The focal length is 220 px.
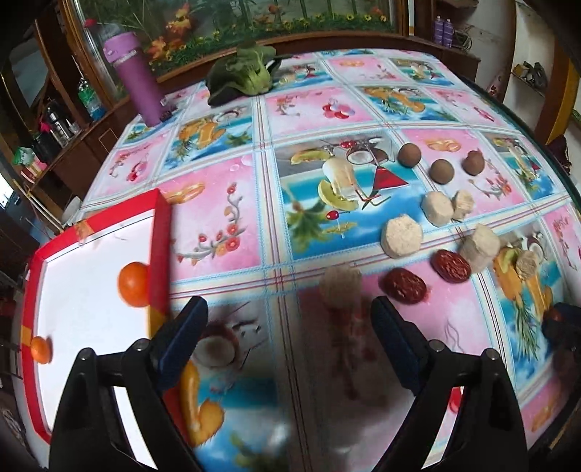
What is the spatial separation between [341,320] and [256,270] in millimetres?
64

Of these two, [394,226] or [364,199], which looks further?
[364,199]

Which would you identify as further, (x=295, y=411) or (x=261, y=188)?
(x=261, y=188)

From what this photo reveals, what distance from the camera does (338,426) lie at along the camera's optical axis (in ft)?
0.287

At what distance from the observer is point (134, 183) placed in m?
0.237

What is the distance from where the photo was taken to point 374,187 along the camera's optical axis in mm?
168

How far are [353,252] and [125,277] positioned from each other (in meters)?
0.156

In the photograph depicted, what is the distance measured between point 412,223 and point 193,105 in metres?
0.410

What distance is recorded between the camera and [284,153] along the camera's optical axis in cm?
20.5

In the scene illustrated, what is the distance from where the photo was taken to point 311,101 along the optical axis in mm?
261

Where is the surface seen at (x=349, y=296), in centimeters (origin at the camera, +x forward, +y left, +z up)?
(12.2, -3.5, -3.3)

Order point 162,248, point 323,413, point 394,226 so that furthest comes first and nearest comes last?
1. point 162,248
2. point 394,226
3. point 323,413

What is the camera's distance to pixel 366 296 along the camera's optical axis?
126 mm

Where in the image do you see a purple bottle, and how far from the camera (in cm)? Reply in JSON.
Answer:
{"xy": [136, 78], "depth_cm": 24.6}

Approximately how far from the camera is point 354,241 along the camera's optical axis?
146 millimetres

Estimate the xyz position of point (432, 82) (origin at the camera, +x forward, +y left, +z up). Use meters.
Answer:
(0.283, -0.280, 0.303)

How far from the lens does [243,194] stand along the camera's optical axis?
0.185 metres

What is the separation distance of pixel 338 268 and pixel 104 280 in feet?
0.672

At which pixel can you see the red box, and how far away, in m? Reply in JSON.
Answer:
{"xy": [161, 240], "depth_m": 0.156}

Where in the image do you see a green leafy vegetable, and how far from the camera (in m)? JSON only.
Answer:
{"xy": [241, 74], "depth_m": 0.260}
